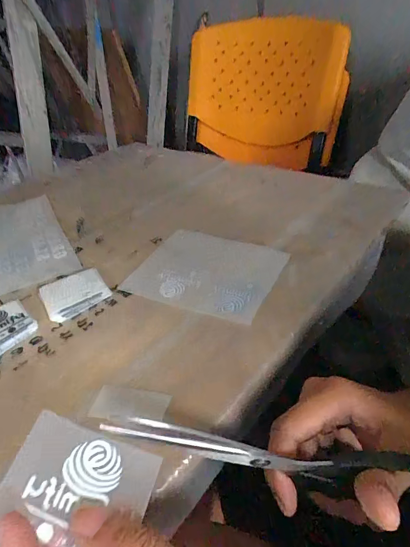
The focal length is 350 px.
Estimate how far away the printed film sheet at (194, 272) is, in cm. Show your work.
Endpoints: (119, 288), (289, 257)
True size ≈ 17.5 cm
Size in pixels = √((289 − 119)² + (288 − 257)²) = 173 px
Depth = focal length × true size ÷ size in pixels = 350 × 17.5 ÷ 173 = 35.4 cm
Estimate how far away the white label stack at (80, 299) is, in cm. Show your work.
Endpoints: (45, 309), (105, 283)
True size ≈ 6.4 cm
Size in pixels = √((105 − 45)² + (309 − 283)²) = 65 px
Depth = focal length × true size ÷ size in pixels = 350 × 6.4 ÷ 65 = 34.5 cm
